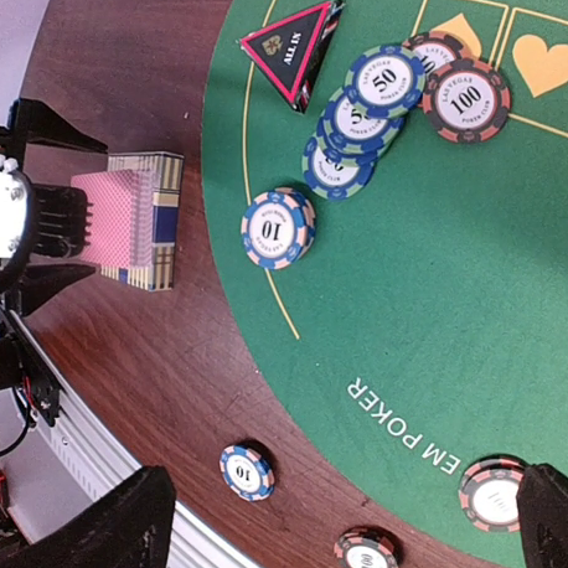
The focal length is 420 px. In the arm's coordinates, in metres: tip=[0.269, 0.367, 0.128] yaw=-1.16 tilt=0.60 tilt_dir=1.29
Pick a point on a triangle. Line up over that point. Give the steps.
Triangle: at (288, 50)
Where the gripper would land: (455, 378)
Error right in the picture: about -0.080 m
Error up in the picture: about 0.170 m
Picture right, in the arm's axes = (cos(yaw), sin(yaw)) = (cos(-1.16), sin(-1.16)) = (0.399, -0.917)
Picture up, in the arm's axes = (-sin(yaw), cos(yaw)) = (0.917, 0.399)
Move = error right * picture right + error up * picture up = -0.080 * (0.399, -0.917) + 0.170 * (0.917, 0.399) = (0.124, 0.141) m
New position = tip + move = (0.269, 0.367) + (0.124, 0.141) = (0.393, 0.508) m
Length of the move = sqrt(0.124^2 + 0.141^2) = 0.188 m
Already lined up (within 0.02 m)? 0.188 >= 0.02, so no
